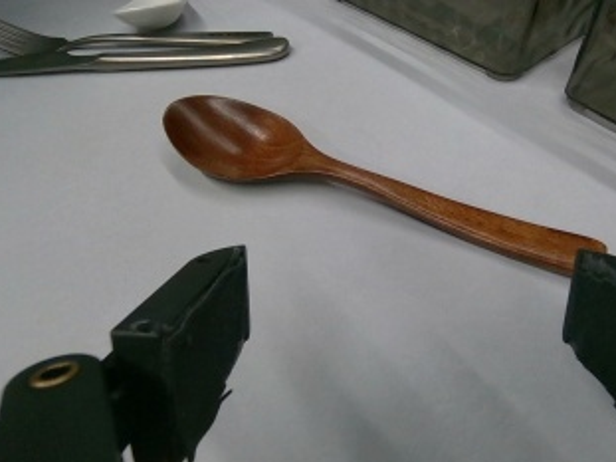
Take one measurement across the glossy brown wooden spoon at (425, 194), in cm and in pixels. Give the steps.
Physical size ≈ 17.7 cm
Edge pixels: (165, 121), (604, 244)
Size in the image = √((604 − 165)² + (244 − 121)²) = 456 px
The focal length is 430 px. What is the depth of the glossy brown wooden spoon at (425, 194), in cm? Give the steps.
Depth = focal length × physical size ÷ size in the image = 430 × 17.7 ÷ 456 = 16.7 cm
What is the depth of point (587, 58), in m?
0.180
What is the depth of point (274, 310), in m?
0.145
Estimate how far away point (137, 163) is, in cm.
19.6
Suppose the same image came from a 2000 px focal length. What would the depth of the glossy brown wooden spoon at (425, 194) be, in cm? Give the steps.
Depth = focal length × physical size ÷ size in the image = 2000 × 17.7 ÷ 456 = 77.6 cm
